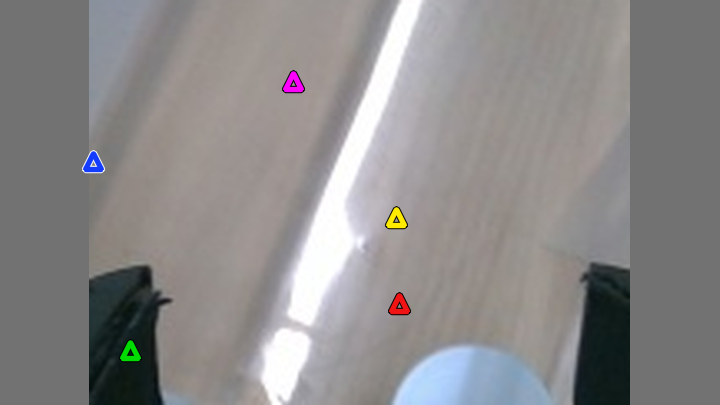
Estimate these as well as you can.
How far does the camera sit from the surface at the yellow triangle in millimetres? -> 246 millimetres
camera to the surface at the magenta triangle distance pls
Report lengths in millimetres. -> 263 millimetres
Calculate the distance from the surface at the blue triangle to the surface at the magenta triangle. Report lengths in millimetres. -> 77 millimetres
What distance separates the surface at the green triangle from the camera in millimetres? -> 83 millimetres
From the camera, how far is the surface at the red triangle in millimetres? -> 236 millimetres
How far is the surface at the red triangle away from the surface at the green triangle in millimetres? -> 159 millimetres
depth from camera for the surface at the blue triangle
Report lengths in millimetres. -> 256 millimetres
